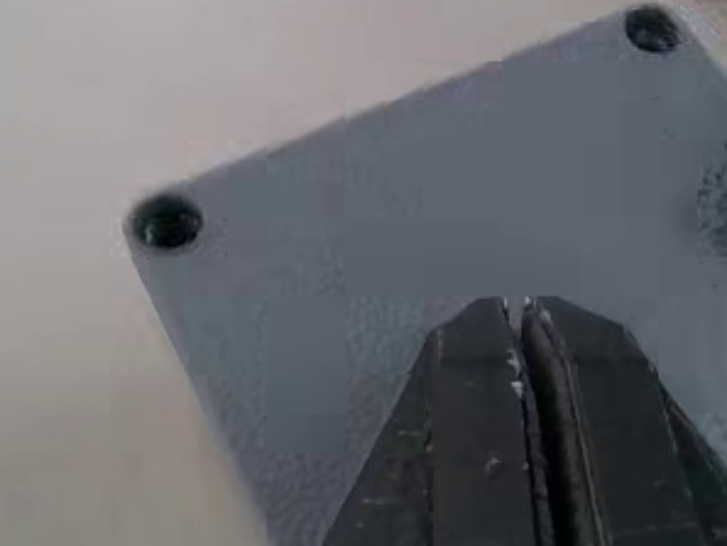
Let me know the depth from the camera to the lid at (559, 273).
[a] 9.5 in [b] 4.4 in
b
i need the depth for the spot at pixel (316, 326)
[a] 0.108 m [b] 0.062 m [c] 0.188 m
a
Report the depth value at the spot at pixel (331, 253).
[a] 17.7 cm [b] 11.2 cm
b
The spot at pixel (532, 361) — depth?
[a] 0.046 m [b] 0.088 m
b
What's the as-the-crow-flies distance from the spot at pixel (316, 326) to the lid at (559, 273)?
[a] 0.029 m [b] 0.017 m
a
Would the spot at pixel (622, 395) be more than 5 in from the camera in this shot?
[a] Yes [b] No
b
